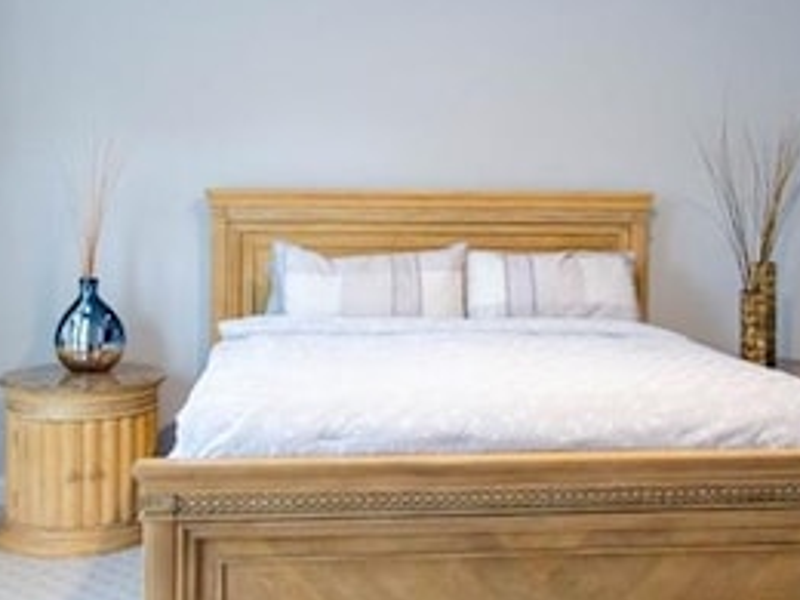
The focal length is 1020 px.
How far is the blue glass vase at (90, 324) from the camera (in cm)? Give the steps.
Opposite edges: (88, 275), (88, 373)
Actual span: about 37.8 cm
Span in pixels = 373 - 275 = 98 px
Depth = focal length * actual span / span in pixels = 1020 * 37.8 / 98 = 393.4 cm
